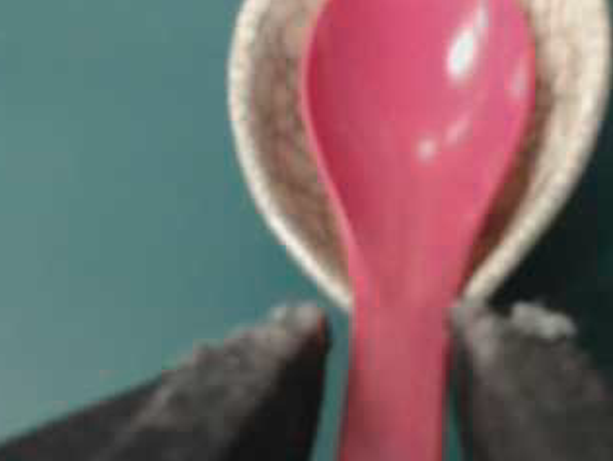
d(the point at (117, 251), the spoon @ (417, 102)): 2.4 in
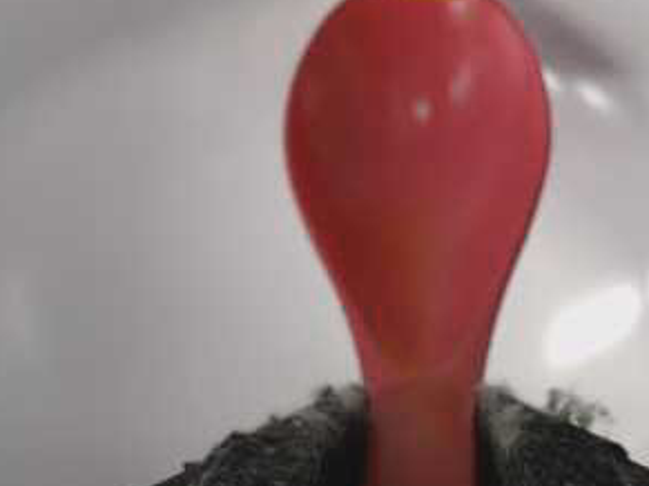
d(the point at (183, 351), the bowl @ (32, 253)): 1.2 in
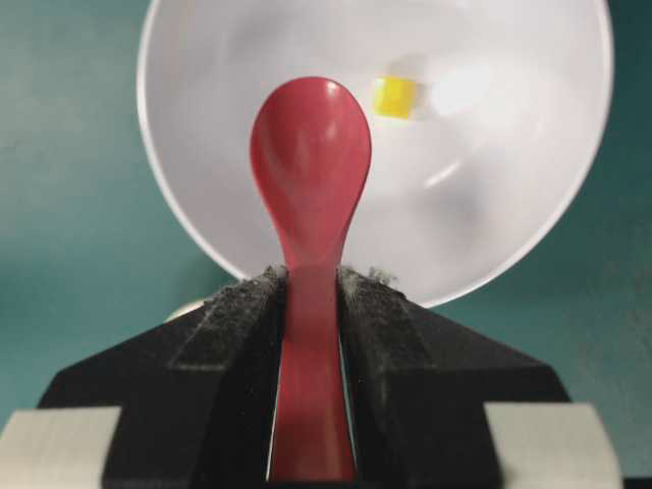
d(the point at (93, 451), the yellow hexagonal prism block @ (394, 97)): 7.5 in
